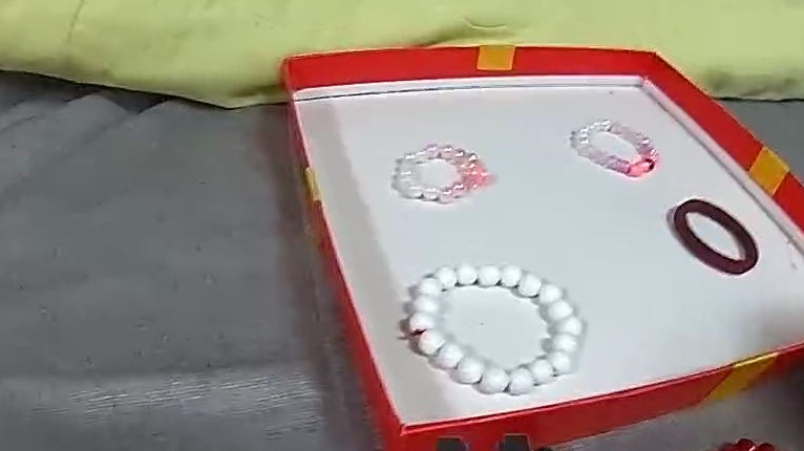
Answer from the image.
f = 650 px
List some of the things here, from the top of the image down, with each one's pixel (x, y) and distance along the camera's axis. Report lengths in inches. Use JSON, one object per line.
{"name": "pink beaded bracelet", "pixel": [583, 141], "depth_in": 14.4}
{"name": "white beaded bracelet", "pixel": [565, 327], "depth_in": 10.1}

